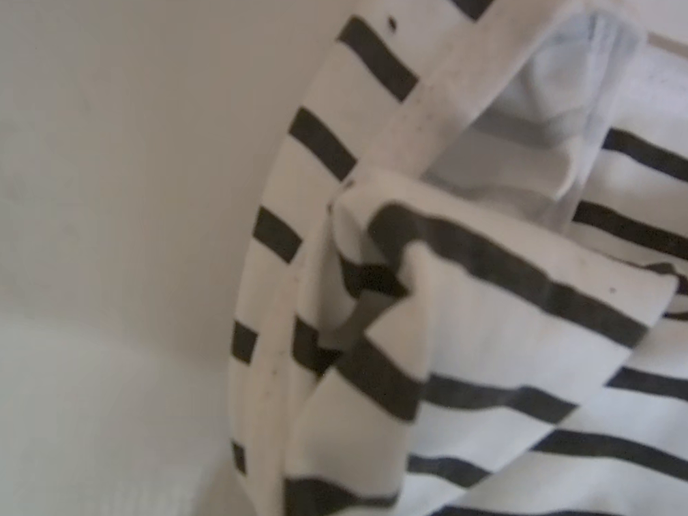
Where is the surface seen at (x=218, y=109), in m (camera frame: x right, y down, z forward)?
(-0.029, -0.032, 0.109)

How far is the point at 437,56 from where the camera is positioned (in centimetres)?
8.9

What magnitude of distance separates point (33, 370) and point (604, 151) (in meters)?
0.143

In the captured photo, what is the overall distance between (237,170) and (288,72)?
0.024m

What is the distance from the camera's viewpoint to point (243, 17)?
0.352ft

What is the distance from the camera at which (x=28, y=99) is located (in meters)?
0.103

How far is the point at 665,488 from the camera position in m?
0.100

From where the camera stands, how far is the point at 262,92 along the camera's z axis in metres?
0.109

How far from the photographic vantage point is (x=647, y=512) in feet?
0.331

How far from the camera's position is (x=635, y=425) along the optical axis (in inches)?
3.88

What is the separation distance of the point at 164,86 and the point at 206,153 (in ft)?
0.052

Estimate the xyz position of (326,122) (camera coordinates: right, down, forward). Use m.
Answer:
(-0.003, -0.024, 0.091)

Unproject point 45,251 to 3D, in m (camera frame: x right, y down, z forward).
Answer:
(-0.070, -0.001, 0.107)

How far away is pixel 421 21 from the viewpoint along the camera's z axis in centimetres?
8.9

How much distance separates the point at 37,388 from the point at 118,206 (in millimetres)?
48

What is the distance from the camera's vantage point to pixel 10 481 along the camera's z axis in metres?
0.111

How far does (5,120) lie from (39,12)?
0.90 inches
